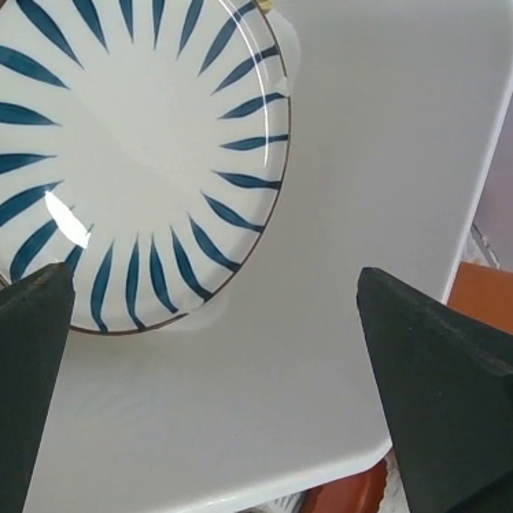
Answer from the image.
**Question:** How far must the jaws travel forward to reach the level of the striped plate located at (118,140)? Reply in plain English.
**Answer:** I'd say 128 millimetres.

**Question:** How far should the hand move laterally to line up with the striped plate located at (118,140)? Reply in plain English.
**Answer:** 52 millimetres to the left, roughly.

